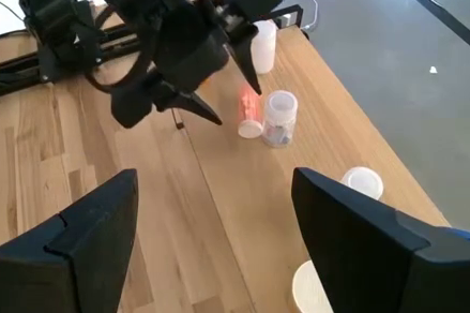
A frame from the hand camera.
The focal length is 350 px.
Which side of the white cap at <363, 180> do I nudge, left or right, so it ends up farther from the middle of the image? Left
Moving leftward in the image from the white cap at <363, 180>, is the gripper heading toward or away from the white bottle at <262, 48>? Toward
